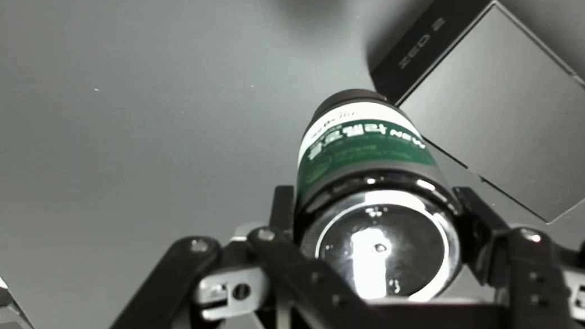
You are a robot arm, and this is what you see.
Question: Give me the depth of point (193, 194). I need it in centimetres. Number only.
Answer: 45.2

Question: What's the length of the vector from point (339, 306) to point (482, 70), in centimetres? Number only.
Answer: 26.1

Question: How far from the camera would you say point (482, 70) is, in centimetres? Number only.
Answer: 29.3

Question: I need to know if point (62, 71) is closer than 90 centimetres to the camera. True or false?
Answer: True

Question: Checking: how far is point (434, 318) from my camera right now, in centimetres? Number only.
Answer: 9.1

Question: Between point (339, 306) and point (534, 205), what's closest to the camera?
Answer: point (339, 306)

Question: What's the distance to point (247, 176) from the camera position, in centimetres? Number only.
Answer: 43.8

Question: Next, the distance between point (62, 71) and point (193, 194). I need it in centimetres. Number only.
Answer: 17.0

